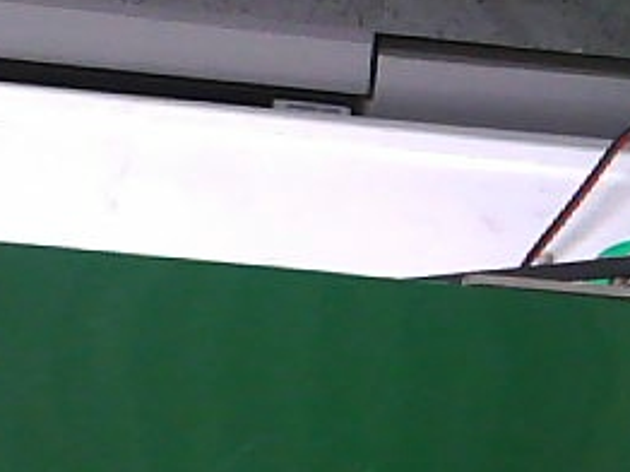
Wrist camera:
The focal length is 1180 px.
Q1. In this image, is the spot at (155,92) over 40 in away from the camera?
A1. No.

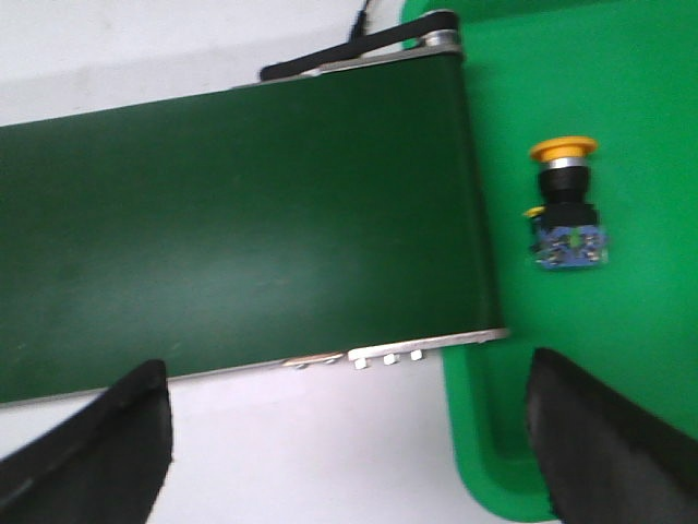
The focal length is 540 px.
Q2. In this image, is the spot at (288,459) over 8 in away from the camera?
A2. Yes.

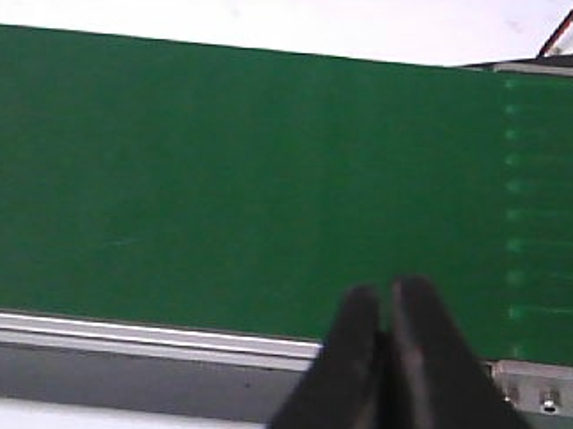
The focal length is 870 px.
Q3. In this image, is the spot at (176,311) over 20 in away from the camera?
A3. No.

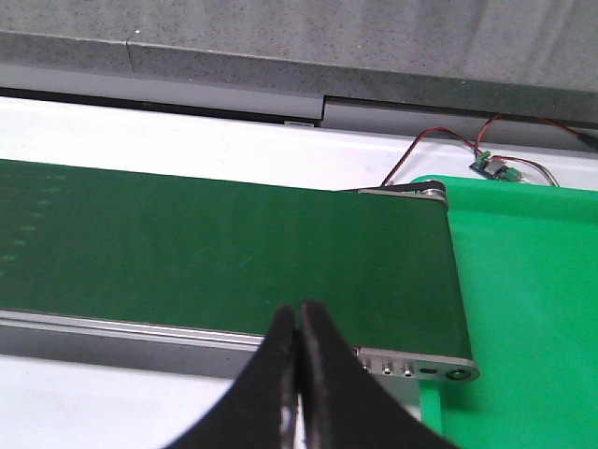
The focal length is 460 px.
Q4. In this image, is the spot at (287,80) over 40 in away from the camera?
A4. No.

